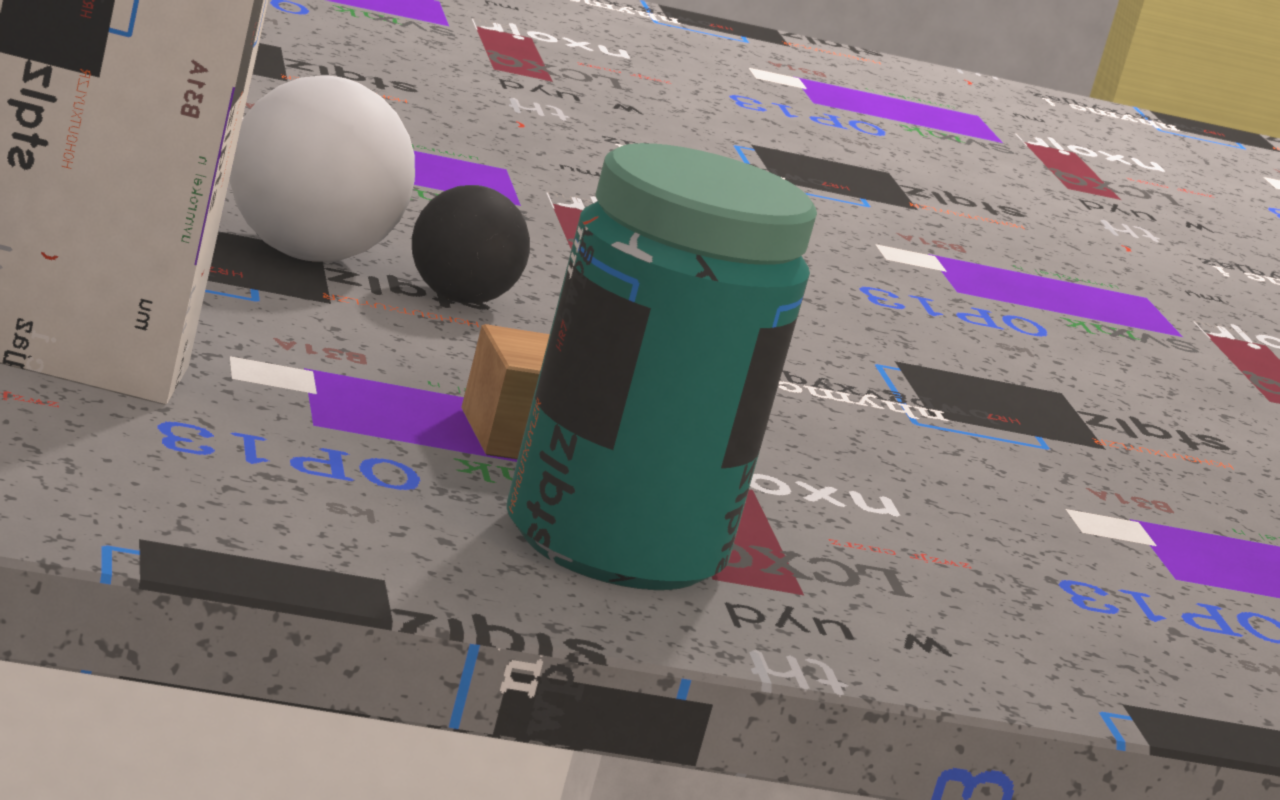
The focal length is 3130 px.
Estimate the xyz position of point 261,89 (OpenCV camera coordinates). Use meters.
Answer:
(-0.162, -0.133, 1.340)

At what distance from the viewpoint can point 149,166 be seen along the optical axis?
937 mm

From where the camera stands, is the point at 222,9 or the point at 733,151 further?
the point at 733,151

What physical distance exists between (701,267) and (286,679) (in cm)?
16.3

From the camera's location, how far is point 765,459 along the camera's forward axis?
105.5 centimetres

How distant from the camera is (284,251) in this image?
3.674ft

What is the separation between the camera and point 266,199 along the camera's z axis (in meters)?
1.10

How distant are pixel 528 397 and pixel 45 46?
0.607ft

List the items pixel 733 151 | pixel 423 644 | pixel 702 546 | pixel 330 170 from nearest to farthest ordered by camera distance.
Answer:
pixel 423 644 < pixel 702 546 < pixel 330 170 < pixel 733 151

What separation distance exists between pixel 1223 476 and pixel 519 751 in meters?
1.41

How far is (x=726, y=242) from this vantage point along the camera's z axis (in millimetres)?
880

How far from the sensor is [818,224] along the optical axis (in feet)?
4.47

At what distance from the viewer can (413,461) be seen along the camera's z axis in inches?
38.18

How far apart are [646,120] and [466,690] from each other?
63.9cm

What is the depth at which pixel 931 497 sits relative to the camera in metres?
1.06

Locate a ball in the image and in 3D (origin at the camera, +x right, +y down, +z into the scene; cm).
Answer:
(470, 244), at (-6.0, -5.5, 110.6)

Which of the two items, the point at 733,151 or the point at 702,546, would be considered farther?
the point at 733,151

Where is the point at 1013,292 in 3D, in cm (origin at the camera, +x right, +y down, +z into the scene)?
(16.0, -4.6, 133.8)
